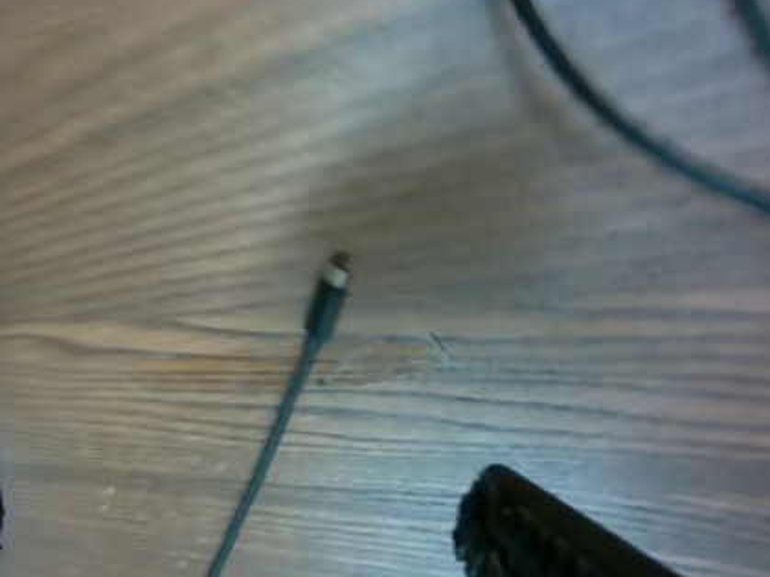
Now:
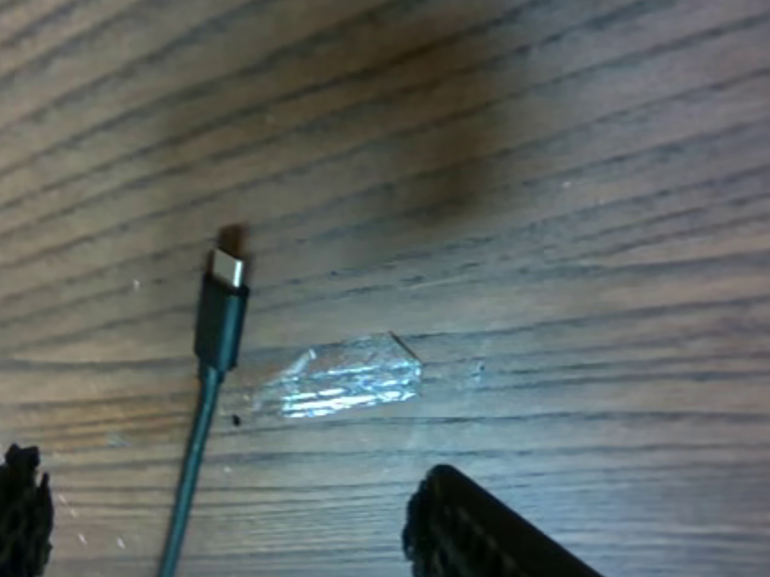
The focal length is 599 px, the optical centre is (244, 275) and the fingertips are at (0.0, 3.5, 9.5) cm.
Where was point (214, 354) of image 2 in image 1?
[316, 331]
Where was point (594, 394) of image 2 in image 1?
[560, 391]
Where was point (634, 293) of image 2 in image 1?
[586, 325]
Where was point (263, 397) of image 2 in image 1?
[341, 368]
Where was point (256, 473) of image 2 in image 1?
[328, 422]
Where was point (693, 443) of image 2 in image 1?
[624, 435]
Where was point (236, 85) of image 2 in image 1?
[358, 169]
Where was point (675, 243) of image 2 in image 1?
[615, 295]
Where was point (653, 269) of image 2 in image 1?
[598, 311]
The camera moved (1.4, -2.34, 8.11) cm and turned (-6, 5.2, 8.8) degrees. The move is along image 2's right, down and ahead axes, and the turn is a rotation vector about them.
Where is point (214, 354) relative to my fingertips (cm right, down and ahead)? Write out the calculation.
Same point in image 1: (316, 331)
Lens distortion: small
With the camera's turn undone = (316, 331) rotated by (6, -5.2, -8.8) degrees = (264, 261)
Disparity in y = 261 − 354 = -93 px
Pixels from centre = 261 − 275 = -14 px
Depth = (focal length × move down − pixels from centre × move ahead) / disparity = (599 × (-2.34) − (-14) × 8.11) / (-93) = (-1401.66 − (-113.54)) / (-93) = -1288.12 / (-93) = 13.9 cm
Right of the camera = (x − centre x) × depth / focal length = (214 − 244) × 13.9 / 599 = -0.7 cm
Down from the camera = (y − centre y) × depth / focal length = (354 − 275) × 13.9 / 599 = 1.8 cm
From the fingertips = (right, down, depth) − fingertips = (-0.7, 1.8, 13.9) − (0.0, 3.5, 9.5) = (-0.7, -1.7, 4.4) cm
Between the fingers? no
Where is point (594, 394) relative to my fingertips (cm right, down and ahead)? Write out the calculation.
Same point in image 1: (560, 391)
Lens distortion: small
With the camera's turn undone = (560, 391) rotated by (6, -5.2, -8.8) degrees = (499, 281)
Disparity in y = 281 − 394 = -113 px
Pixels from centre = 281 − 275 = 6 px
Depth = (focal length × move down − pixels from centre × move ahead) / disparity = (599 × (-2.34) − 6 × 8.11) / (-113) = (-1401.66 − 48.66) / (-113) = -1450.32 / (-113) = 12.8 cm
Right of the camera = (x − centre x) × depth / focal length = (594 − 244) × 12.8 / 599 = 7.5 cm
Down from the camera = (y − centre y) × depth / focal length = (394 − 275) × 12.8 / 599 = 2.5 cm
From the fingertips = (right, down, depth) − fingertips = (7.5, 2.5, 12.8) − (0.0, 3.5, 9.5) = (7.5, -1.0, 3.3) cm
Between the fingers? no
